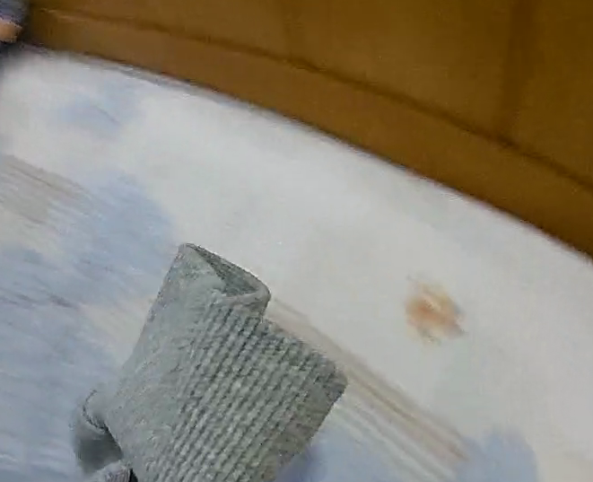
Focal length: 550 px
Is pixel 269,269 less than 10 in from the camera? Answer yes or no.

No.

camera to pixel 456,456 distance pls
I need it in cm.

32.9 cm or so.

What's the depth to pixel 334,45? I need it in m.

Estimated at 0.454 m.

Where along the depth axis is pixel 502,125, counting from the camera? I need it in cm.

Pixel 502,125 sits about 40.4 cm away.

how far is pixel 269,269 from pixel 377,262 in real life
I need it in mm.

About 83 mm.

